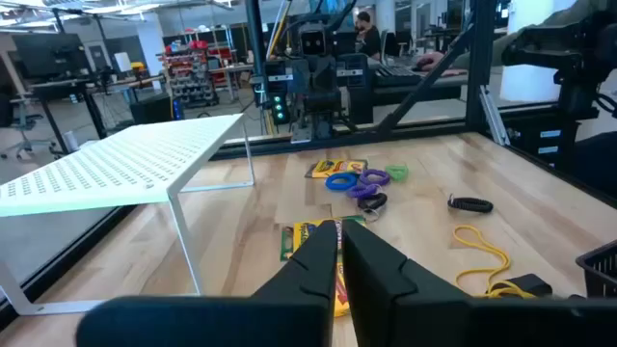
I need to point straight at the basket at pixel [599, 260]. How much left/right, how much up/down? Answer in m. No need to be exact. right by 0.23 / down by 0.10
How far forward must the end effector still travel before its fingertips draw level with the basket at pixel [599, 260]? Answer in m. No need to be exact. 0.12
